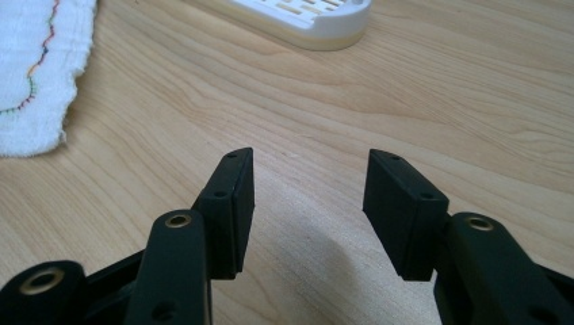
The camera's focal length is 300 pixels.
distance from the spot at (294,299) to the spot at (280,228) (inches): 1
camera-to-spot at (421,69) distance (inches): 8
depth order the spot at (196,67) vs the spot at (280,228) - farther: spot at (196,67)
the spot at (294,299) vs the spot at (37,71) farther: spot at (37,71)
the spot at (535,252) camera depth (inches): 5
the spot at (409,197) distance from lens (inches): 3
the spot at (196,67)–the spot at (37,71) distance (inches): 4
